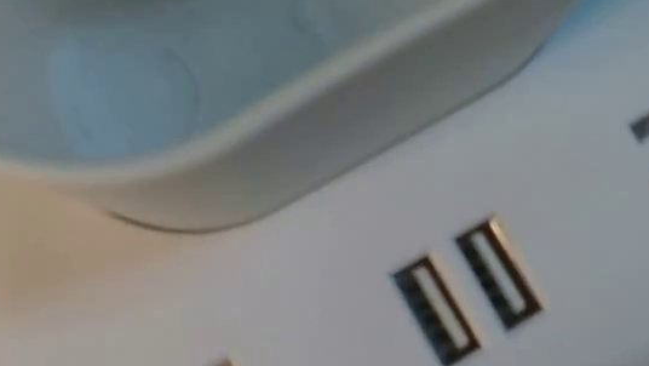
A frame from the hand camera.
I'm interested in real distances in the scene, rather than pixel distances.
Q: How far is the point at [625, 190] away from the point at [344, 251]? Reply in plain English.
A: The distance separating the point at [625, 190] and the point at [344, 251] is roughly 1.3 inches.
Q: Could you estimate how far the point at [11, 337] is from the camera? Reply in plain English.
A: The estimated depth of the point at [11, 337] from the camera is 4.9 inches.
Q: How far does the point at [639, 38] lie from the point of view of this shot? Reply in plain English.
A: In this image, the depth of the point at [639, 38] is roughly 4.9 inches.
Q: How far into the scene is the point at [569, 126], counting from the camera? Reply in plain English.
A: The point at [569, 126] has a depth from the camera of 4.9 inches.
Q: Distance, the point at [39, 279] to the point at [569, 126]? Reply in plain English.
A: The actual distance between the point at [39, 279] and the point at [569, 126] is close to 2.4 inches.
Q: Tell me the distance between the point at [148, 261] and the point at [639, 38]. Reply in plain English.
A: Between the point at [148, 261] and the point at [639, 38], the distance is 2.4 inches.
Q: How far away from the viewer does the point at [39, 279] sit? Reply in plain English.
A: The distance from the camera to the point at [39, 279] is 4.9 inches.
